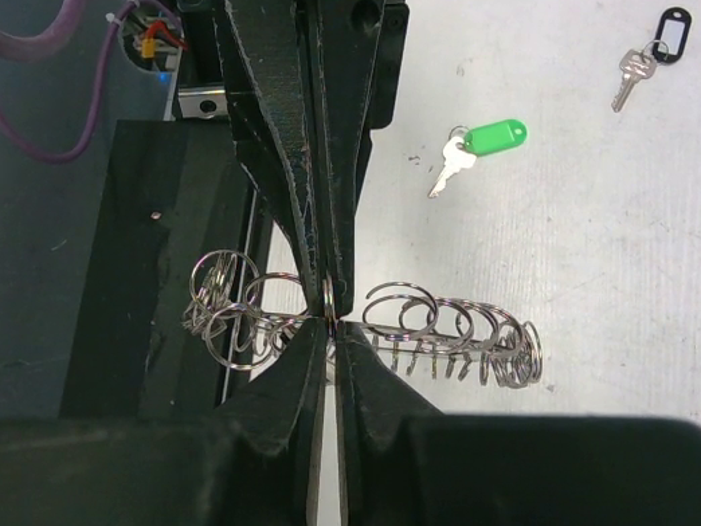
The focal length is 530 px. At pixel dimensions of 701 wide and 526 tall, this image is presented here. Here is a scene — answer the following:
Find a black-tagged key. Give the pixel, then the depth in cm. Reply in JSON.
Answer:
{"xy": [660, 53], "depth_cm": 40.7}

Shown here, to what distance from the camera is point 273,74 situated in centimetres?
13.8

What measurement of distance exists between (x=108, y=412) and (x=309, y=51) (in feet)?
1.252

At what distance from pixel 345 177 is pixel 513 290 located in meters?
0.280

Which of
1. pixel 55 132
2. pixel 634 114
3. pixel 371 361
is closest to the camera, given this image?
pixel 371 361

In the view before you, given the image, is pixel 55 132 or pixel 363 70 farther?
pixel 55 132

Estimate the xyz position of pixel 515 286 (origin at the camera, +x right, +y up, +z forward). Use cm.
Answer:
(12.2, -1.8, 39.4)

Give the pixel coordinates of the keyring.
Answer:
(453,332)

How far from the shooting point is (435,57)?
0.440 meters

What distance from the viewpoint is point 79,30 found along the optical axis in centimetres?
50.2

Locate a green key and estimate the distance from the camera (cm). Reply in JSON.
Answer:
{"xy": [485, 142], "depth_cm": 41.3}

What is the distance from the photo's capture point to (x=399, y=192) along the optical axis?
0.422 meters

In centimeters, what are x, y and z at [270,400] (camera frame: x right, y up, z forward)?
(-1.3, -2.3, 8.7)

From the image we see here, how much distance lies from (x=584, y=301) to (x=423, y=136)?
176 millimetres

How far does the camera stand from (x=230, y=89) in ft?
0.566

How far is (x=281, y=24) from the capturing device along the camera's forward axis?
0.135 metres

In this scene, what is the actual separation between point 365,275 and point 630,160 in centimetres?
21.7

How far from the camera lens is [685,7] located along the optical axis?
16.33 inches

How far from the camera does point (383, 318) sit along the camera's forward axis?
404 millimetres

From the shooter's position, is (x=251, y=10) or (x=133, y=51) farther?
(x=133, y=51)
